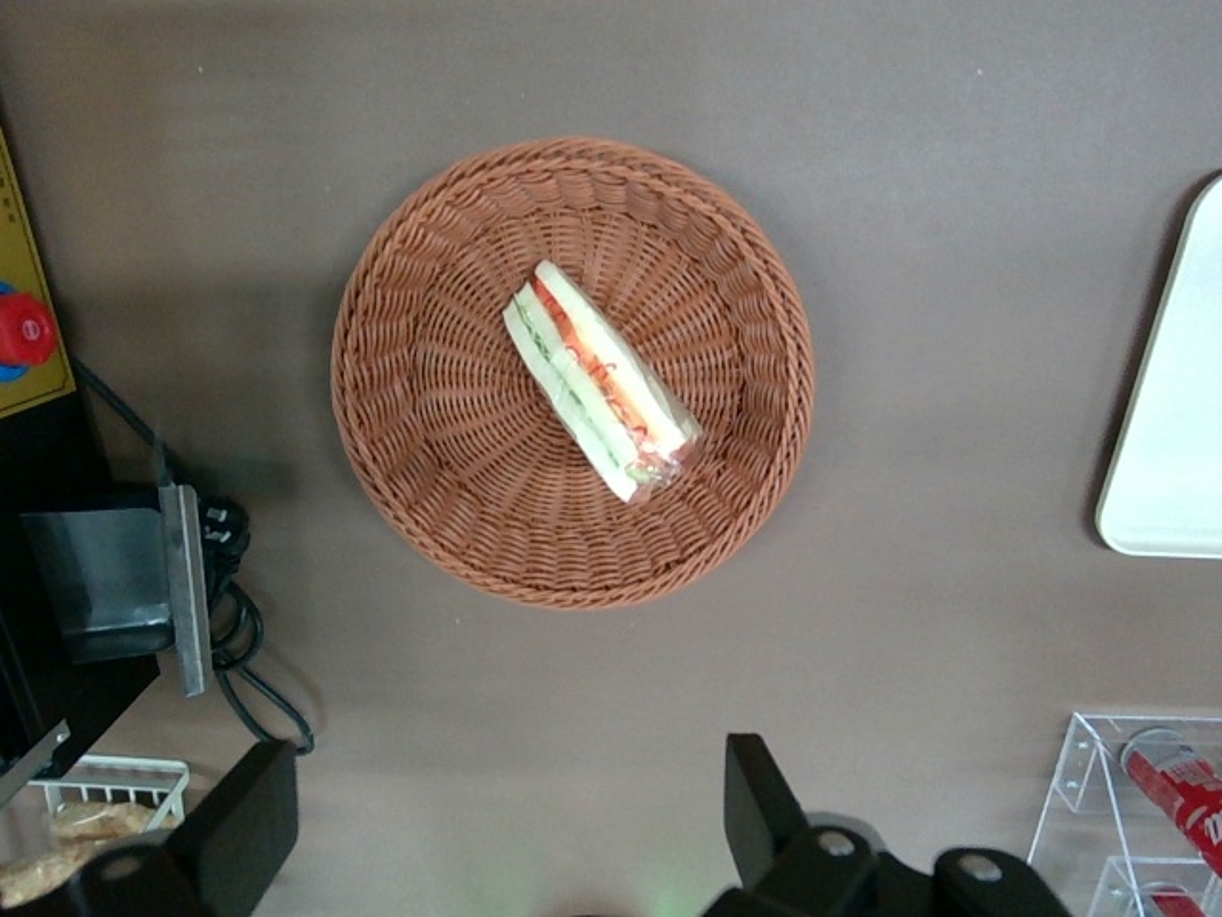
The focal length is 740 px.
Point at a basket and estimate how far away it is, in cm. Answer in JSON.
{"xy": [411, 461], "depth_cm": 49.4}
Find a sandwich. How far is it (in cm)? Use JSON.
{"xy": [594, 381], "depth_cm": 40.6}
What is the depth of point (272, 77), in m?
0.439
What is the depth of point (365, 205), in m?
0.464
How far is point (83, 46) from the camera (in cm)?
43.4
